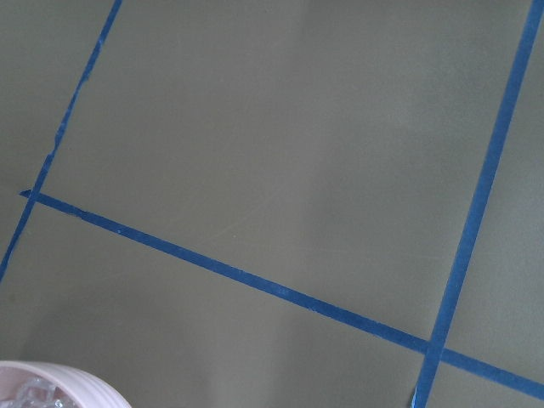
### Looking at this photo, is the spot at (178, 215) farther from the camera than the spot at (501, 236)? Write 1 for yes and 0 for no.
1

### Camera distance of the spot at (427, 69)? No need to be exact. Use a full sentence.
Measured from the camera, the spot at (427, 69) is 13in away.

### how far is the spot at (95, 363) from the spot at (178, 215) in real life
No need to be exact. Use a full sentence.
The distance separating the spot at (178, 215) and the spot at (95, 363) is roughly 6in.

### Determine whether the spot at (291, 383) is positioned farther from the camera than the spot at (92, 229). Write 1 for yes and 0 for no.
0

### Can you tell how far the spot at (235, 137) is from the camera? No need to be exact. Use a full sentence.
The z-distance from the camera to the spot at (235, 137) is 14in.

